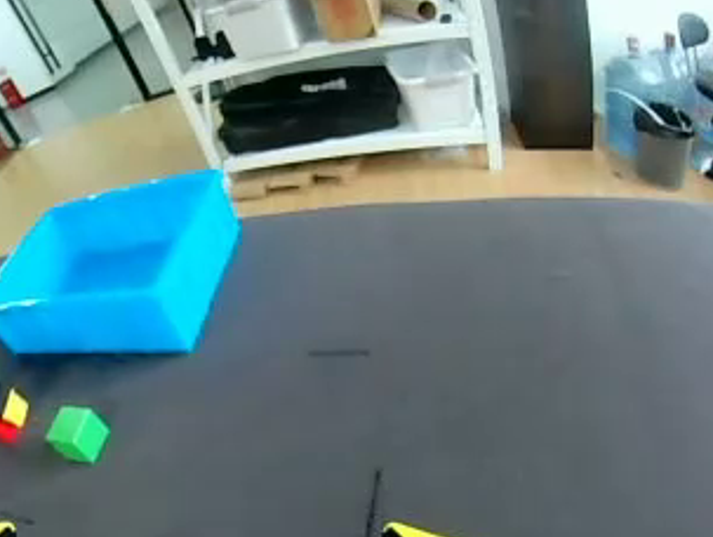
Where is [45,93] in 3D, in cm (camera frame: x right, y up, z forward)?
(-243.4, 160.9, 342.0)

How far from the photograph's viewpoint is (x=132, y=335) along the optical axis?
369mm

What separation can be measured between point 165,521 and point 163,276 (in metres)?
0.175

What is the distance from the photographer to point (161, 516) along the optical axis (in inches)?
10.60

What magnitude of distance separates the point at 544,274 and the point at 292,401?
0.717 ft

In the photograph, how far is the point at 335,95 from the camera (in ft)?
6.132

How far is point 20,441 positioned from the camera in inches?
13.08

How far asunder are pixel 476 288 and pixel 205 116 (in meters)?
1.758

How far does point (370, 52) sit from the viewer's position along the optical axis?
1988 millimetres

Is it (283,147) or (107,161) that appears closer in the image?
(283,147)

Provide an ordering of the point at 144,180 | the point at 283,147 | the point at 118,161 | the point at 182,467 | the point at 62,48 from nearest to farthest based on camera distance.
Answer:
the point at 182,467, the point at 283,147, the point at 144,180, the point at 118,161, the point at 62,48

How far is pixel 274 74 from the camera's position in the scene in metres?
2.060

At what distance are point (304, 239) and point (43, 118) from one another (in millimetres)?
4164

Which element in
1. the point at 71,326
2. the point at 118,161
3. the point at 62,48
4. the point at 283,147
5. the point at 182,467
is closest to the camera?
the point at 182,467

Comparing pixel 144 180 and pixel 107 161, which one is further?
pixel 107 161

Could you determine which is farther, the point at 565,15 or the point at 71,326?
the point at 565,15

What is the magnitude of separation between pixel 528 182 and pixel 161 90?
2814 mm

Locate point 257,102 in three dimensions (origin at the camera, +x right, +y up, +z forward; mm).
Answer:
(-361, 678, 1918)

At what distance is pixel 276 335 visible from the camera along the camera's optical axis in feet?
1.236

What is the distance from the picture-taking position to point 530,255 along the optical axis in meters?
0.396

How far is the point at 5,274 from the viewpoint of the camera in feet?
1.336

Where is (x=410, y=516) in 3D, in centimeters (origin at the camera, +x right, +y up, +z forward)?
(3.6, -13.4, 25.3)

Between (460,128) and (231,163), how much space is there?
0.914 metres
